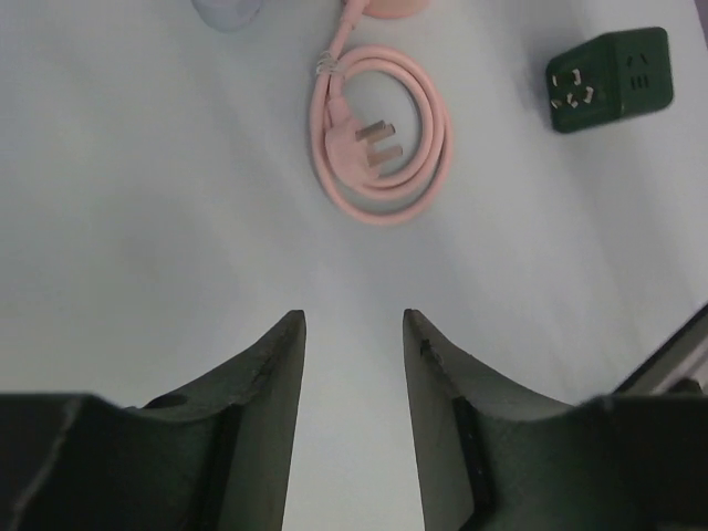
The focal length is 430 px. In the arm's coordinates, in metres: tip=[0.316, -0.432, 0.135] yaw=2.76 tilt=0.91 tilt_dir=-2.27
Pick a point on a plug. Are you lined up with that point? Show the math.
Plug: at (371, 144)
Spot straight below the gripper: (280, 292)
Offset right in the picture ≈ 0.049 m
Offset up in the picture ≈ 0.088 m
Picture right, in the arm's axes = (cos(yaw), sin(yaw)) = (cos(2.76), sin(2.76)) = (-0.928, 0.372)
Picture up, in the arm's axes = (-sin(yaw), cos(yaw)) = (-0.372, -0.928)
Move = offset right × picture right + offset up × picture up = 0.049 × (-0.928, 0.372) + 0.088 × (-0.372, -0.928) = (-0.078, -0.063) m
New position = tip + move = (0.316, -0.432) + (-0.078, -0.063) = (0.238, -0.495) m
Length of the move = √((-0.078)² + (-0.063)²) = 0.100 m
Lined up (within 0.02 m)? 0.100 ≥ 0.02, so no
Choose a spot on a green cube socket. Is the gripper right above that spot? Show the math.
Green cube socket: at (608, 80)
Spot straight below the gripper: (280, 292)
Offset right in the picture ≈ 0.204 m
Offset up in the picture ≈ 0.135 m
Picture right, in the arm's axes = (cos(yaw), sin(yaw)) = (cos(2.76), sin(2.76)) = (-0.928, 0.372)
Picture up, in the arm's axes = (-sin(yaw), cos(yaw)) = (-0.372, -0.928)
Move = offset right × picture right + offset up × picture up = 0.204 × (-0.928, 0.372) + 0.135 × (-0.372, -0.928) = (-0.240, -0.049) m
New position = tip + move = (0.316, -0.432) + (-0.240, -0.049) = (0.076, -0.481) m
Length of the move = √((-0.240)² + (-0.049)²) = 0.245 m
Lined up (within 0.02 m)? 0.245 ≥ 0.02, so no
